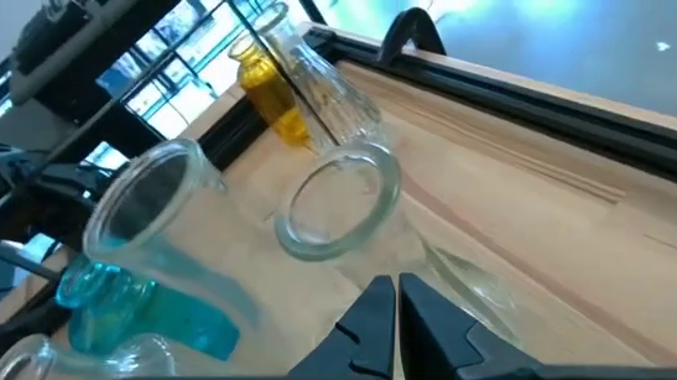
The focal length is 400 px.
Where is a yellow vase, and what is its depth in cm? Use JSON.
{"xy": [266, 88], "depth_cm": 39.7}
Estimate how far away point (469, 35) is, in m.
1.877
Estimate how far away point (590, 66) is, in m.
1.418
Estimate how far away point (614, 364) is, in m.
0.194
